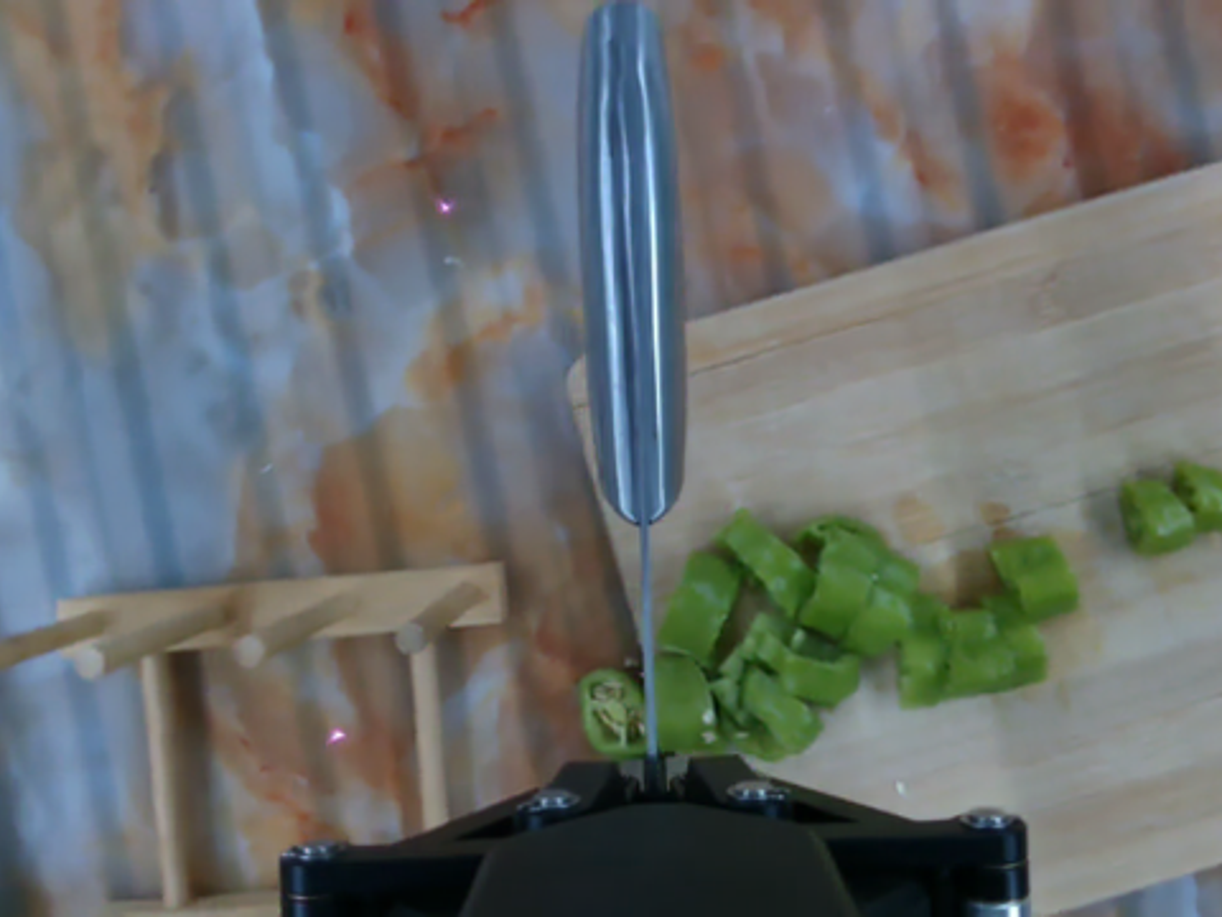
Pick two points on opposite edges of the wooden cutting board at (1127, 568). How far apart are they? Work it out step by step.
Real span ≈ 23.8 cm
Opposite edges: (1025, 222), (1215, 862)
Span in the image = √((1215 - 1025)² + (862 - 222)²) = 668 px
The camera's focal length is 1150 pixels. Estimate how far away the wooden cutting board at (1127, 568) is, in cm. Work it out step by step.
Distance from the camera = focal length · real span / span in the image = 1150 · 23.8 / 668 = 41.0 cm
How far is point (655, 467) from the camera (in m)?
0.17
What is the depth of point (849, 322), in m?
0.41
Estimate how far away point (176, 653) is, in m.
0.43
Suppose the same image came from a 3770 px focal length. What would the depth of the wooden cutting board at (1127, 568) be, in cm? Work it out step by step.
Distance from the camera = focal length · real span / span in the image = 3770 · 23.8 / 668 = 134.3 cm
